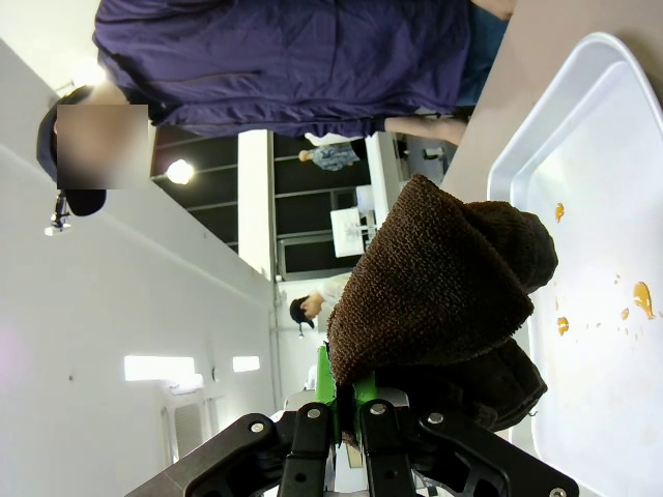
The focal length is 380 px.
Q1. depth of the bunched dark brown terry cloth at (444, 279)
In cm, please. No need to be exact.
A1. 11 cm or so.

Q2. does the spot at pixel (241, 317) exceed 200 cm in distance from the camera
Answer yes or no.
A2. Yes

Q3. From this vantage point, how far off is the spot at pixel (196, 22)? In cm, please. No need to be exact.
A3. It's roughly 48 cm from the lens.

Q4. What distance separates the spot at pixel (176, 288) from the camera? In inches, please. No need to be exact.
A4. 124 in.

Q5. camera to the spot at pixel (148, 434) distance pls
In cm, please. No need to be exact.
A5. The spot at pixel (148, 434) sits about 229 cm away.

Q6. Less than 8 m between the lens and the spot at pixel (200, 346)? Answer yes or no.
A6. Yes

